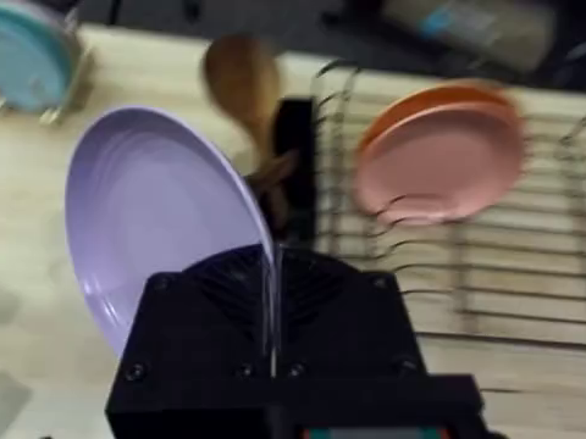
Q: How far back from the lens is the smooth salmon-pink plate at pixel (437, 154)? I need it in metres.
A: 0.489 m or so.
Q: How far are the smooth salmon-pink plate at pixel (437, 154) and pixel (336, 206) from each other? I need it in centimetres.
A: Best guess: 13.2 cm.
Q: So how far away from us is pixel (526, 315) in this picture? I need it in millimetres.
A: Approximately 533 mm.
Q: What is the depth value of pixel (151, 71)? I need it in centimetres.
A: Close to 59.6 cm.
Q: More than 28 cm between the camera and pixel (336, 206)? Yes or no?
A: yes
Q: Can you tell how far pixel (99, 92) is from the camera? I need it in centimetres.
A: It's roughly 57.2 cm from the lens.
